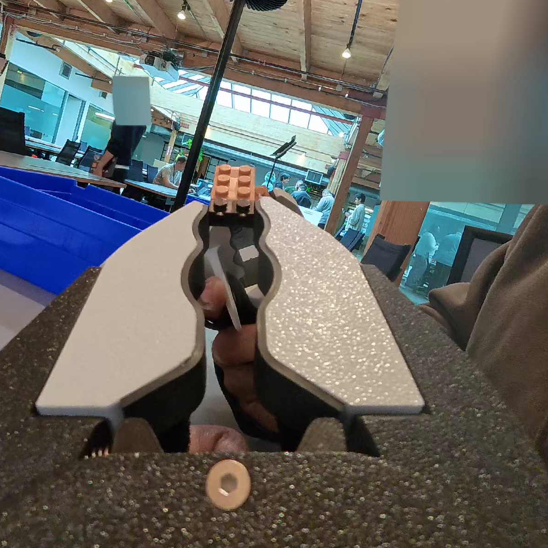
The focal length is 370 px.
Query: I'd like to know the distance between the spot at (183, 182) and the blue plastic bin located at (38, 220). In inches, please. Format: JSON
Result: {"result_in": 52.7}
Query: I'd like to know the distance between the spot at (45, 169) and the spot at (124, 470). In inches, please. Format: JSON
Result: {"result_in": 114.3}
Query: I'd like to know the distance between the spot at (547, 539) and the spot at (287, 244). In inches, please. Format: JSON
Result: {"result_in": 2.8}
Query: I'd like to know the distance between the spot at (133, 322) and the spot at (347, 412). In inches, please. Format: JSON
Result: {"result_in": 1.8}
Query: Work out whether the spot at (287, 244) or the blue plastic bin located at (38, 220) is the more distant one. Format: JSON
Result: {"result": "blue plastic bin located at (38, 220)"}
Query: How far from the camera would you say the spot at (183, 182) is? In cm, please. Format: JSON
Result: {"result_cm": 164.0}
